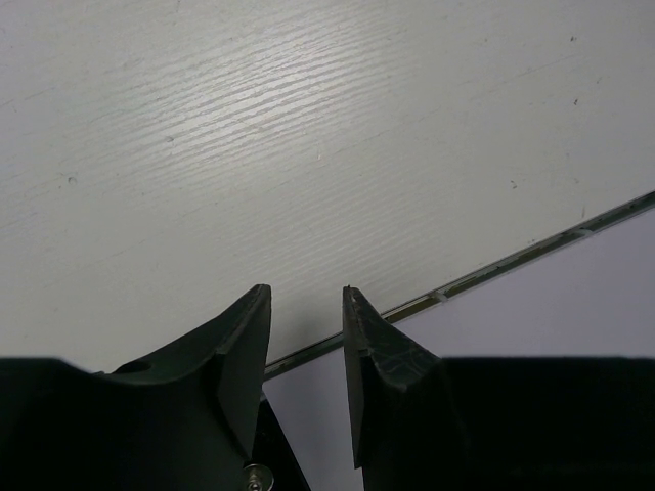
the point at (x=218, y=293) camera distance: 9 inches
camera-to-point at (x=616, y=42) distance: 9 inches
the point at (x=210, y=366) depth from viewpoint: 3 inches
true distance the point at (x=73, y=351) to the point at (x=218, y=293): 3 inches
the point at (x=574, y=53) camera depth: 9 inches
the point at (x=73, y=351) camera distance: 8 inches
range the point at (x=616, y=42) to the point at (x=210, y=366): 11 inches
